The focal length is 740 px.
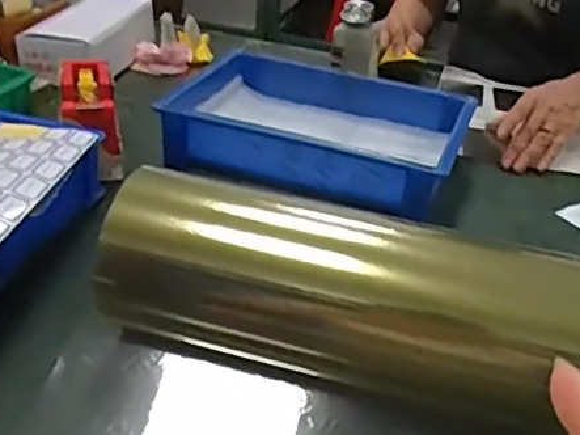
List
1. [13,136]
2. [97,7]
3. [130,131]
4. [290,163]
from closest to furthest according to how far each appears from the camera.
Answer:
[13,136]
[290,163]
[130,131]
[97,7]

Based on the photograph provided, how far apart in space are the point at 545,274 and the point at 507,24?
29.46 inches

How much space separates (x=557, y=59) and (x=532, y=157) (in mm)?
374

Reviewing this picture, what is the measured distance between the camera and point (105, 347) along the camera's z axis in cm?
52.8

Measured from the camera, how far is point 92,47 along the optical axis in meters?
0.91

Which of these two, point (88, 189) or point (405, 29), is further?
point (405, 29)

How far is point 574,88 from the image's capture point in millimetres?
869

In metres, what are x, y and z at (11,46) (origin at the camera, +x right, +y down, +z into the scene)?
(-0.335, -0.206, 0.912)

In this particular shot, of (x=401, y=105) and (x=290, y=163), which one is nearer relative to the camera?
(x=290, y=163)

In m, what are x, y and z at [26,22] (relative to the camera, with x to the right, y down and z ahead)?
(-0.331, -0.245, 0.954)

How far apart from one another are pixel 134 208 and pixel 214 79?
404 millimetres

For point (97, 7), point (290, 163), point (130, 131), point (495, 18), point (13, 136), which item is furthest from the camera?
point (495, 18)

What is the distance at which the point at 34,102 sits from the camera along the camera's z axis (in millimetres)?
847

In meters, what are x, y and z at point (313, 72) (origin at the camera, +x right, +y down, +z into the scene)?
(0.029, -0.175, 0.897)

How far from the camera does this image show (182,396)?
0.59m

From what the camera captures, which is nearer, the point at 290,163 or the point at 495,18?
the point at 290,163

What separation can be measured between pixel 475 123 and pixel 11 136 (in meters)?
0.55

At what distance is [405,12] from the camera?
3.951 feet

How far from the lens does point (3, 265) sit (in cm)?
55.7

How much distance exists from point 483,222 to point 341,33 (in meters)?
0.31

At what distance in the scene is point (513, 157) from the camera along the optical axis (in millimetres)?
822

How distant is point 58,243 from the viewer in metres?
0.65

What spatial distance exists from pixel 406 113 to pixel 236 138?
22.0 cm
